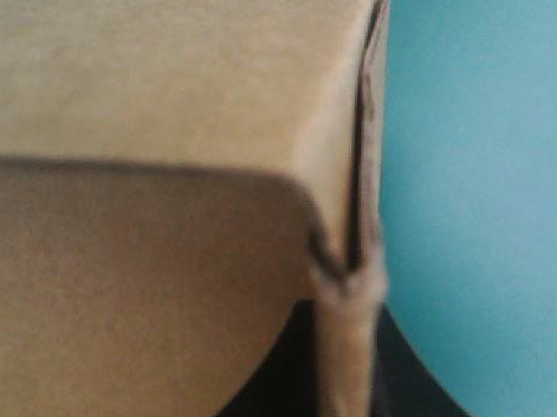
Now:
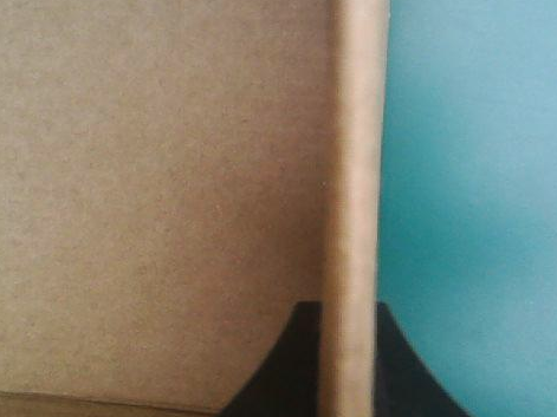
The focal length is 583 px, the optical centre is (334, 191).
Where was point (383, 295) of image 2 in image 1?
hidden
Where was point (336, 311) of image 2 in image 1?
moved
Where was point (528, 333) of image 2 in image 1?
out of view
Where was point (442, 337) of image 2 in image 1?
out of view
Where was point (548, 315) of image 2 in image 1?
out of view
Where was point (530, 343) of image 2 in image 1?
out of view
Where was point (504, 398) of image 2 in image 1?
out of view
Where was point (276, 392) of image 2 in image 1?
on the gripper
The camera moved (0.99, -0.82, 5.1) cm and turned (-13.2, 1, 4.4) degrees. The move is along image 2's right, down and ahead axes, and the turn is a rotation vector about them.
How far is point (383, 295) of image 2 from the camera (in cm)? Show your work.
Same point in image 1: hidden, so can't triangulate
Depth ≈ 17.3 cm
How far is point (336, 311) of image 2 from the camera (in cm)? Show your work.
Same point in image 1: it moved, so can't triangulate
Depth ≈ 7.1 cm
